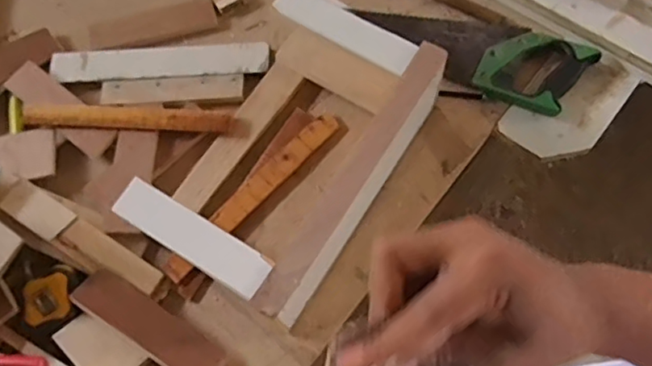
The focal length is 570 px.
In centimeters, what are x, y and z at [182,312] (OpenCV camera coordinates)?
(-17.9, 16.2, 71.1)

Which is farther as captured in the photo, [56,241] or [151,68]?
[151,68]

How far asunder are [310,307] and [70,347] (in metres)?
0.29

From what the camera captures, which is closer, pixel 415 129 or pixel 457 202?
pixel 415 129

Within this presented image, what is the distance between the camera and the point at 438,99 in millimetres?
798

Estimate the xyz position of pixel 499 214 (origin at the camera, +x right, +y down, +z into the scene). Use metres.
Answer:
(0.451, 0.081, 1.483)

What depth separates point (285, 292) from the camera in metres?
0.59

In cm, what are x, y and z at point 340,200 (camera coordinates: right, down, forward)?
(1.5, 1.9, 61.9)

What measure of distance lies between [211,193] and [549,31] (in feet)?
1.73

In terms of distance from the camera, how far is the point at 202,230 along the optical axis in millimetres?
627

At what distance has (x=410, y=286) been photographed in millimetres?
302

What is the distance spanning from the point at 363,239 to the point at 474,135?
0.21 m

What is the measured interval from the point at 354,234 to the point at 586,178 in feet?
3.14

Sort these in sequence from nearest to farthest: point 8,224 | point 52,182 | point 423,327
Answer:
point 423,327, point 8,224, point 52,182

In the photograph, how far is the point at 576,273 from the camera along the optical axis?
0.32 metres

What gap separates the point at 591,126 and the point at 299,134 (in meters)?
0.39

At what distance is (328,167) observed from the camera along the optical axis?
0.78 m

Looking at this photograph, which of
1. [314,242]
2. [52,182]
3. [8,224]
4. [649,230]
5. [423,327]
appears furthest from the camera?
[649,230]

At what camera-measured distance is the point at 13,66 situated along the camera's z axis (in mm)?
841

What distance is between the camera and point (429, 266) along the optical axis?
304mm

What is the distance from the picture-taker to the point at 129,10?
89.7 cm

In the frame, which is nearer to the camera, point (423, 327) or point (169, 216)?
point (423, 327)

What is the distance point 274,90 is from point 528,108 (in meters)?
0.35
